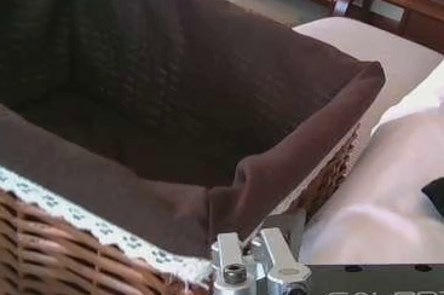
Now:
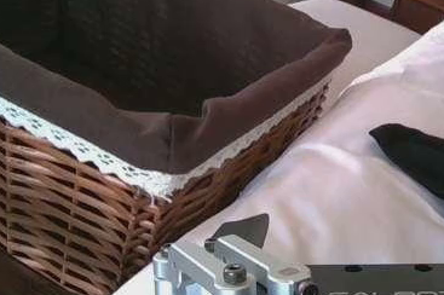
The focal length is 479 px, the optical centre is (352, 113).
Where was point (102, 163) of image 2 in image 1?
[128, 247]
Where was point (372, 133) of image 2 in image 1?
[424, 190]
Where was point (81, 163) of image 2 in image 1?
[104, 245]
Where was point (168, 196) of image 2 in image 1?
[205, 281]
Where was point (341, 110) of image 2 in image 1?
[384, 157]
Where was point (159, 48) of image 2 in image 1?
[176, 85]
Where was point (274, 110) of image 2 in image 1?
[313, 165]
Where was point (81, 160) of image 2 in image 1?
[104, 242]
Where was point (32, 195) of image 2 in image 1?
[46, 274]
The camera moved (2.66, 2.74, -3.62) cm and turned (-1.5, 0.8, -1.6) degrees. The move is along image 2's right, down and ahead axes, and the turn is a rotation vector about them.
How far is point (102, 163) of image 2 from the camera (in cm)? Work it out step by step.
Match in image 1: (128, 247)
Lens distortion: small
With the camera's turn undone = (128, 247) rotated by (1.5, -0.8, 1.6) degrees = (118, 228)
Shift in y = 228 − 163 = 65 px
Pixels from centre = 228 − 113 = 115 px
Depth = (focal length × move down − pixels from centre × move ahead) ÷ shift = (479 × 2.74 − 115 × (-3.62)) ÷ 65 = (1312.46 − (-416.3)) ÷ 65 = 1728.76 ÷ 65 = 26.6 cm
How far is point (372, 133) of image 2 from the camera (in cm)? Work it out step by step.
Match in image 1: (424, 190)
Lens distortion: small
With the camera's turn undone = (424, 190) rotated by (1.5, -0.8, 1.6) degrees = (415, 179)
Shift in y = 179 − 133 = 46 px
Pixels from centre = 179 − 113 = 66 px
Depth = (focal length × move down − pixels from centre × move ahead) ÷ shift = (479 × 2.74 − 66 × (-3.62)) ÷ 46 = (1312.46 − (-238.92)) ÷ 46 = 1551.38 ÷ 46 = 33.7 cm
